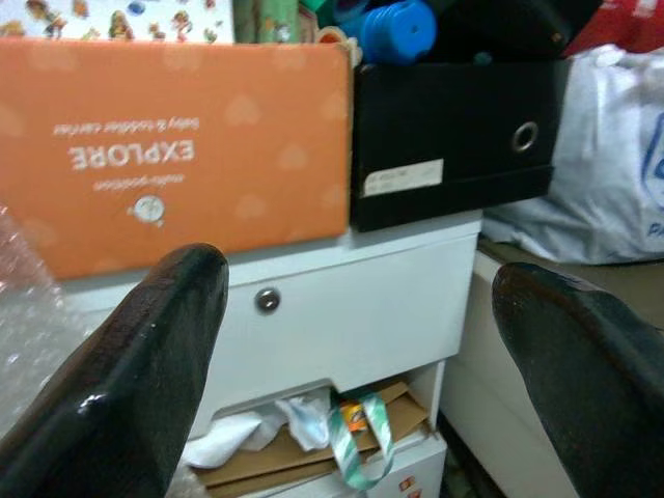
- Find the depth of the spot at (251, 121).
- Around 11.0 inches.
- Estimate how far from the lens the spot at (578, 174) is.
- Around 16.1 inches.
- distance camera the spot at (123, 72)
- Around 9.5 inches.
